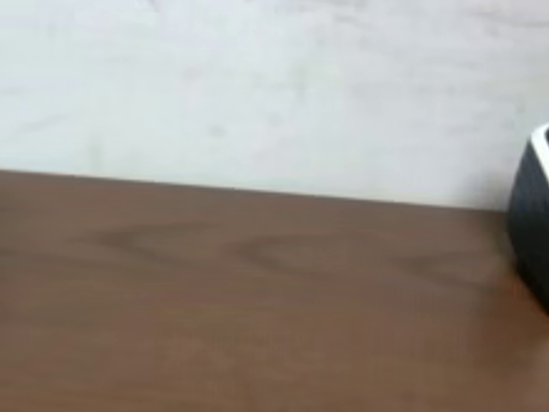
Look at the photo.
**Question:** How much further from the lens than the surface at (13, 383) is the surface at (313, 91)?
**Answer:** 22.6 cm

